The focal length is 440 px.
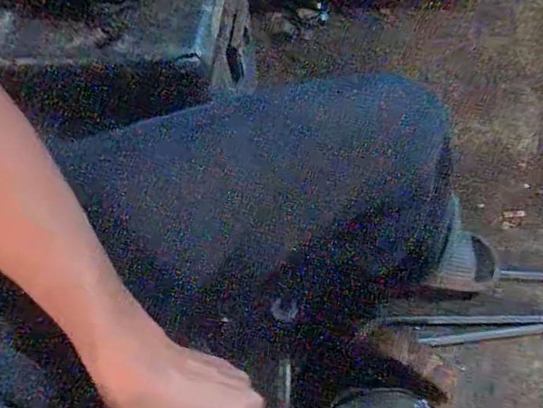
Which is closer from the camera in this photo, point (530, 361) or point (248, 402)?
point (248, 402)

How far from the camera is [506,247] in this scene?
78.8 cm

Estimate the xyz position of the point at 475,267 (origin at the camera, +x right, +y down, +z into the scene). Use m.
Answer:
(0.367, 0.114, 0.778)

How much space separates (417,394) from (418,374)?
24 mm

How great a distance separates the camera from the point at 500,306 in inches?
29.76

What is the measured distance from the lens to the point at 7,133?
28.4cm

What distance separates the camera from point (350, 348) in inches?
21.79

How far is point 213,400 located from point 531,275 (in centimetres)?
69.4

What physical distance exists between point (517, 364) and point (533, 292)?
0.13 meters

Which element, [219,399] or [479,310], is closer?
[219,399]

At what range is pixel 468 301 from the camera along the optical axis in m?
0.76

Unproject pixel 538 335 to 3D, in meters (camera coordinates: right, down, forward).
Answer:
(0.460, 0.226, 0.741)

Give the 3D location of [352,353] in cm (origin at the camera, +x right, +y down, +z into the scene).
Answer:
(10.4, 19.1, 55.4)

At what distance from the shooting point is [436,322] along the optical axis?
2.467ft

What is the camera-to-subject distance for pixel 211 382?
298mm

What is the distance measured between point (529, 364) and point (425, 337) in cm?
19.2

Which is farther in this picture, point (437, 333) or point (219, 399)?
point (437, 333)

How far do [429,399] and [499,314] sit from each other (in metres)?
0.29

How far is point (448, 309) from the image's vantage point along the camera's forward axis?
2.494 ft

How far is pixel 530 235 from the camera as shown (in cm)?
79.3
